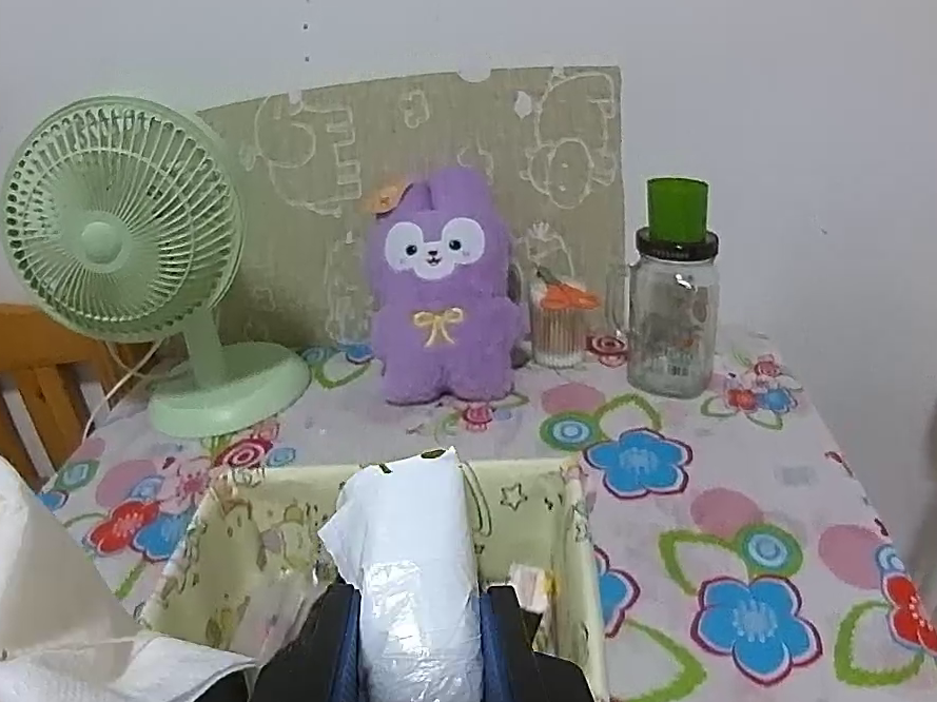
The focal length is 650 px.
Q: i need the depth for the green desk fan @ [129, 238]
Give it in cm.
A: 44.8 cm
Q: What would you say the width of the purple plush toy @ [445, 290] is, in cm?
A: 12.5 cm
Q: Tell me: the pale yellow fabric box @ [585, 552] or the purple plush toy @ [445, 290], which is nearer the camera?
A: The pale yellow fabric box
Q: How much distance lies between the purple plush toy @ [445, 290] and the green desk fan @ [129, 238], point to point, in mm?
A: 271 mm
